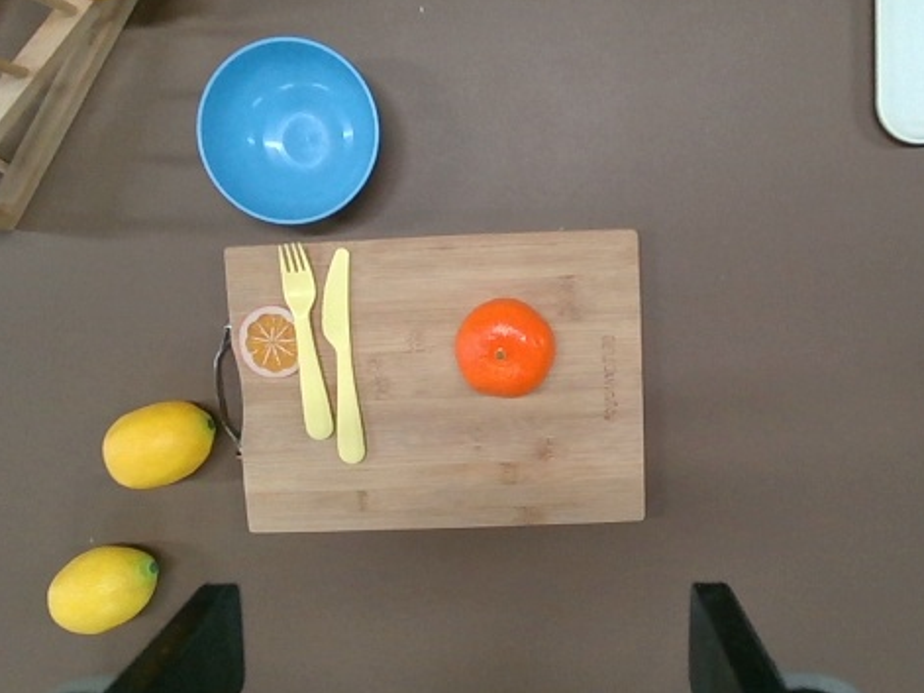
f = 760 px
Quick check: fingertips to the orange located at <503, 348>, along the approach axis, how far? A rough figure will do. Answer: 39 cm
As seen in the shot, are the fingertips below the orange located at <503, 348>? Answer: yes
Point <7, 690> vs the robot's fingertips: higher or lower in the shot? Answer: lower
